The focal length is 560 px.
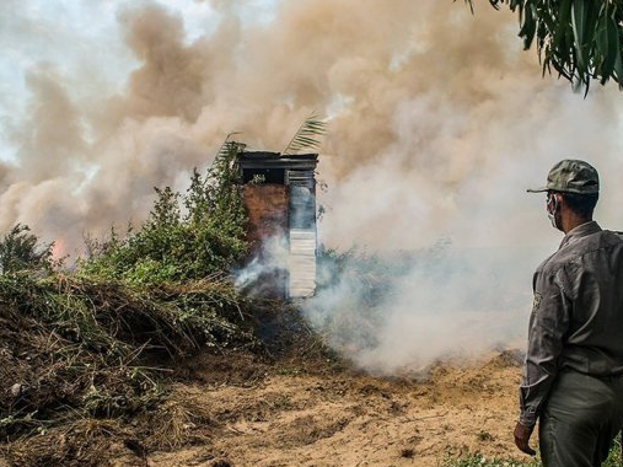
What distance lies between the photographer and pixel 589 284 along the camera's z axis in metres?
2.31

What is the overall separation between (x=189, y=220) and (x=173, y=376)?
195 inches

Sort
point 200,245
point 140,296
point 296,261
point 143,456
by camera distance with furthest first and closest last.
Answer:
point 296,261 > point 200,245 > point 140,296 > point 143,456

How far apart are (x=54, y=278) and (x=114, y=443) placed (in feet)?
11.3

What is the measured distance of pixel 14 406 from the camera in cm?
572

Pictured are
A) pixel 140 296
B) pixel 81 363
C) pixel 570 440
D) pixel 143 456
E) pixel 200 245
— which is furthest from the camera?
pixel 200 245

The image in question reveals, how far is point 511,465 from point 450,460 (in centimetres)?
57

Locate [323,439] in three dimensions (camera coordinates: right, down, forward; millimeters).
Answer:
(130, 2102, 5669)

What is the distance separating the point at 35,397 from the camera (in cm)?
584

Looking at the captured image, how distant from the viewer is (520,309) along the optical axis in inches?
473

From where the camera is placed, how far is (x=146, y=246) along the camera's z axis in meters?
10.6

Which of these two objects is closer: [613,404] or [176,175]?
[613,404]

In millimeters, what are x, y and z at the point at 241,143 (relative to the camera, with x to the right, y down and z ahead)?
(-1647, -2143, 13337)

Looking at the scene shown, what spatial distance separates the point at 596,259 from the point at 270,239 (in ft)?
34.2

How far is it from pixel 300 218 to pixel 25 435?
26.8 feet

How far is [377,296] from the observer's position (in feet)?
37.5

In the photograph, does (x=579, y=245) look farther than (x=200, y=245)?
No

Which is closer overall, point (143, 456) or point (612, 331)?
point (612, 331)

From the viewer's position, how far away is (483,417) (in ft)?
19.4

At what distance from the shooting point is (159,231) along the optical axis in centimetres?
1077

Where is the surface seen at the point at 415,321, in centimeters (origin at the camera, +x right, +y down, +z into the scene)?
(202, 170, 1059)

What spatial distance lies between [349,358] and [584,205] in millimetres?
6679

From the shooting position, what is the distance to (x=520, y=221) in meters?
14.5
